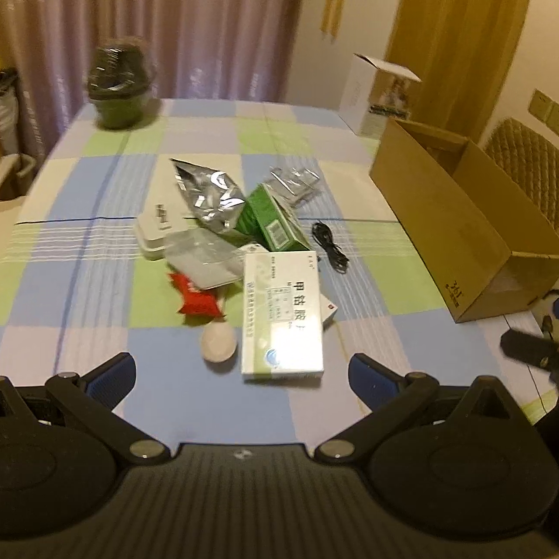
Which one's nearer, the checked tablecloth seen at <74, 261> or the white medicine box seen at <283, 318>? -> the white medicine box
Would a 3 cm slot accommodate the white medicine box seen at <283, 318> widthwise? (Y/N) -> N
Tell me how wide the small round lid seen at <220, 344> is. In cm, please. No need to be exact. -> 3 cm
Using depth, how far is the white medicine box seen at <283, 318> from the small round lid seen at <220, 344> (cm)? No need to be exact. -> 6 cm
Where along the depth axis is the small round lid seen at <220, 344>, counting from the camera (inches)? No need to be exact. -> 12 in
